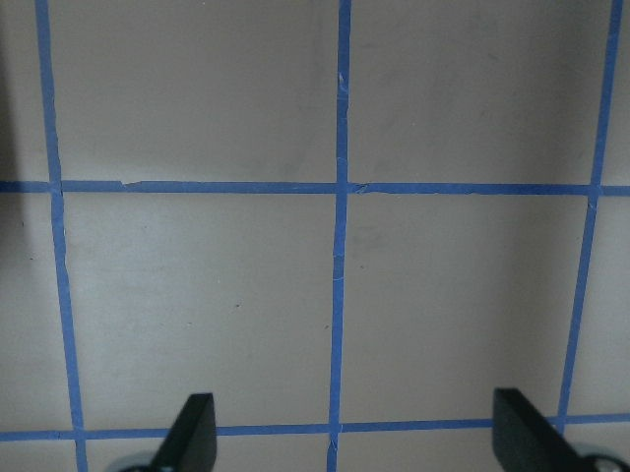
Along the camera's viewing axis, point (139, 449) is 46.9 centimetres out.
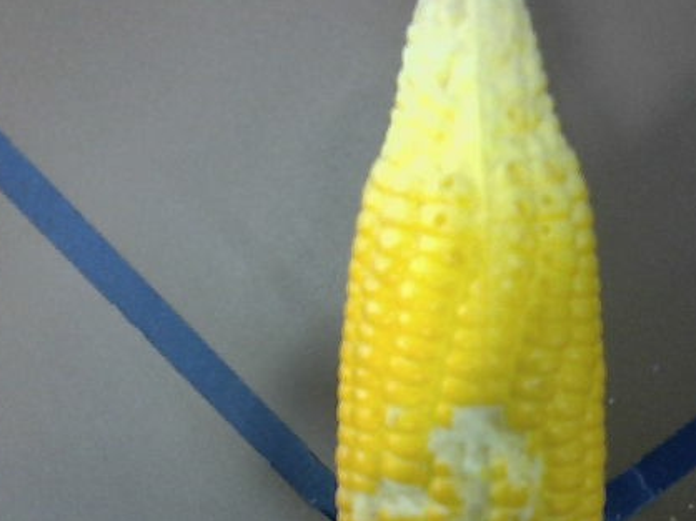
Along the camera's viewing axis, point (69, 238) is 17.8 centimetres out.
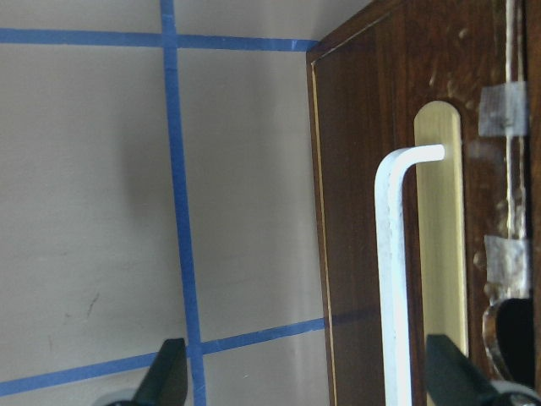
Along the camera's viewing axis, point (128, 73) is 28.7 centimetres out.
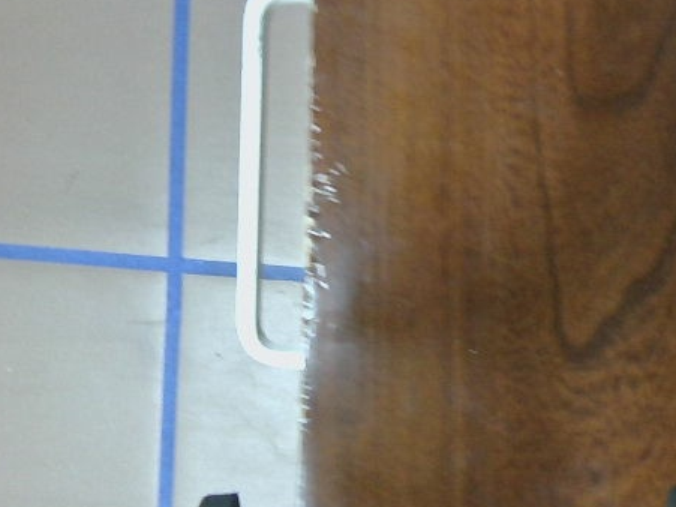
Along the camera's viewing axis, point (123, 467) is 48.3 centimetres out.
